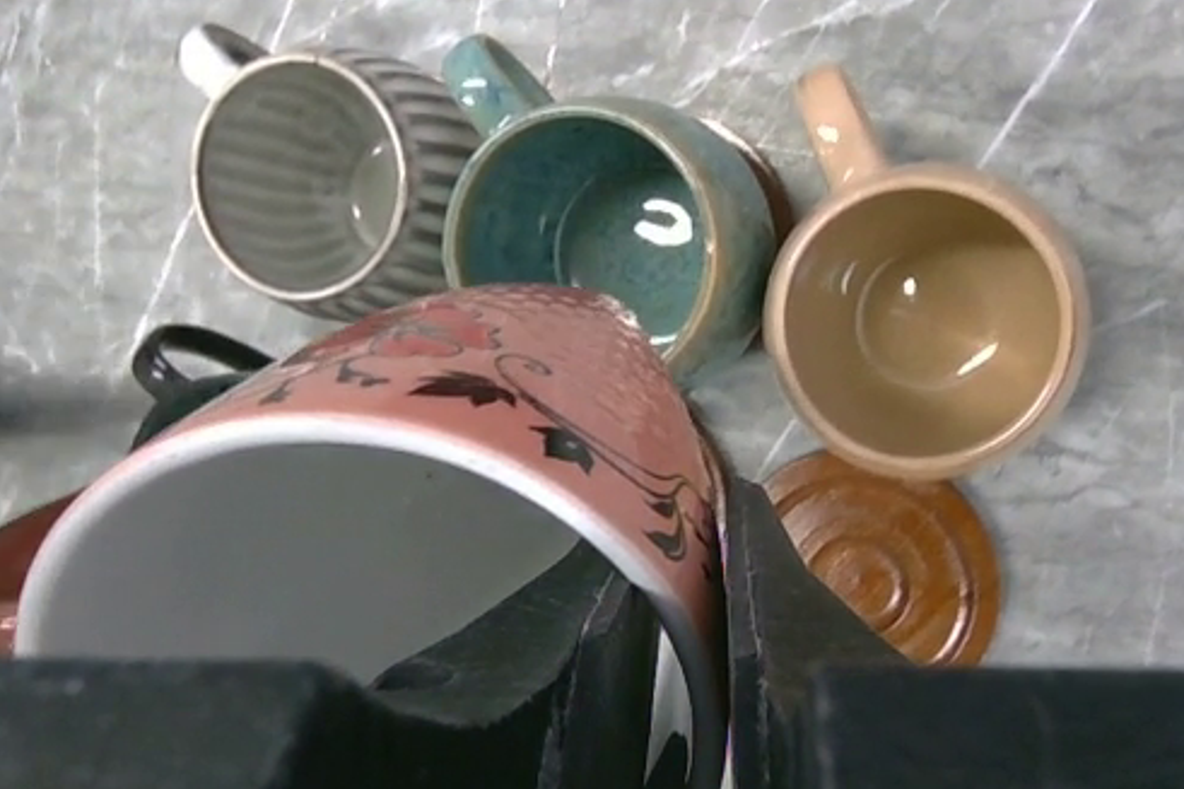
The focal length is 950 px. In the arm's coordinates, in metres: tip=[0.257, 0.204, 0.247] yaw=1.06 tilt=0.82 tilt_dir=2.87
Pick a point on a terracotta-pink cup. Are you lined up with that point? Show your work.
Terracotta-pink cup: at (215, 515)
Where the gripper would land if lowered straight down: (841, 398)
Offset right in the picture ~ -0.053 m
Offset up in the picture ~ 0.002 m
Picture right, in the arm's axes = (cos(yaw), sin(yaw)) = (cos(1.06), sin(1.06)) = (0.489, 0.872)
Picture up, in the arm's axes = (-sin(yaw), cos(yaw)) = (-0.872, 0.489)
Move = offset right * picture right + offset up * picture up = -0.053 * (0.489, 0.872) + 0.002 * (-0.872, 0.489) = (-0.028, -0.045) m
Target = tip + move = (0.257, 0.204) + (-0.028, -0.045) = (0.229, 0.159) m
Length of the move = sqrt((-0.028)**2 + (-0.045)**2) = 0.053 m
Lined up (within 0.02 m)? 0.053 >= 0.02, so no
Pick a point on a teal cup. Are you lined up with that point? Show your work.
Teal cup: at (632, 201)
Where the gripper would land if lowered straight down: (841, 398)
Offset right in the picture ~ -0.091 m
Offset up in the picture ~ 0.070 m
Picture right, in the arm's axes = (cos(yaw), sin(yaw)) = (cos(1.06), sin(1.06)) = (0.489, 0.872)
Picture up, in the arm's axes = (-sin(yaw), cos(yaw)) = (-0.872, 0.489)
Move = offset right * picture right + offset up * picture up = -0.091 * (0.489, 0.872) + 0.070 * (-0.872, 0.489) = (-0.106, -0.045) m
Target = tip + move = (0.257, 0.204) + (-0.106, -0.045) = (0.151, 0.159) m
Length of the move = sqrt((-0.106)**2 + (-0.045)**2) = 0.115 m
Lined up (within 0.02 m)? 0.115 >= 0.02, so no
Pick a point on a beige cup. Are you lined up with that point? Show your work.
Beige cup: at (929, 310)
Where the gripper would land if lowered straight down: (841, 398)
Offset right in the picture ~ 0.023 m
Offset up in the picture ~ 0.027 m
Picture right, in the arm's axes = (cos(yaw), sin(yaw)) = (cos(1.06), sin(1.06)) = (0.489, 0.872)
Picture up, in the arm's axes = (-sin(yaw), cos(yaw)) = (-0.872, 0.489)
Move = offset right * picture right + offset up * picture up = 0.023 * (0.489, 0.872) + 0.027 * (-0.872, 0.489) = (-0.012, 0.033) m
Target = tip + move = (0.257, 0.204) + (-0.012, 0.033) = (0.245, 0.237) m
Length of the move = sqrt((-0.012)**2 + 0.033**2) = 0.035 m
Lined up (within 0.02 m)? 0.035 >= 0.02, so no
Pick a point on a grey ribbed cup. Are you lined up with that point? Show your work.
Grey ribbed cup: at (329, 155)
Where the gripper would land if lowered straight down: (841, 398)
Offset right in the picture ~ -0.216 m
Offset up in the picture ~ 0.090 m
Picture right, in the arm's axes = (cos(yaw), sin(yaw)) = (cos(1.06), sin(1.06)) = (0.489, 0.872)
Picture up, in the arm's axes = (-sin(yaw), cos(yaw)) = (-0.872, 0.489)
Move = offset right * picture right + offset up * picture up = -0.216 * (0.489, 0.872) + 0.090 * (-0.872, 0.489) = (-0.184, -0.144) m
Target = tip + move = (0.257, 0.204) + (-0.184, -0.144) = (0.073, 0.060) m
Length of the move = sqrt((-0.184)**2 + (-0.144)**2) = 0.234 m
Lined up (within 0.02 m)? 0.234 >= 0.02, so no
